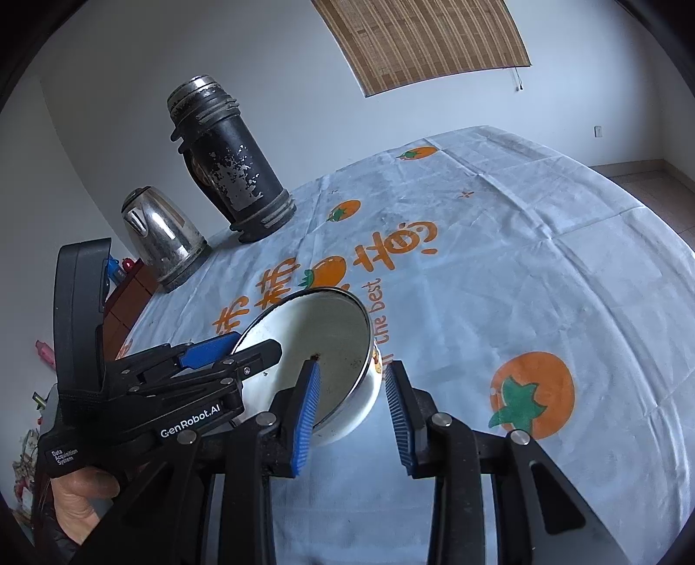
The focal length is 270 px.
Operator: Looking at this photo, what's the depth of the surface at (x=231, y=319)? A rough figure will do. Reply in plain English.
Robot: The distance from the camera to the surface at (x=231, y=319) is 0.30 m.
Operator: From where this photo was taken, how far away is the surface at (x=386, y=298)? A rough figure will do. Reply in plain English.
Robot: The surface at (x=386, y=298) has a depth from the camera of 0.22 m.
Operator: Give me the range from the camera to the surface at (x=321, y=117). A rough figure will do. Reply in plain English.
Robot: From where the picture was taken, the surface at (x=321, y=117) is about 1.34 m away.
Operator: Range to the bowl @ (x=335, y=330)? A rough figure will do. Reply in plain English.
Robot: The bowl @ (x=335, y=330) sits 0.18 m from the camera.
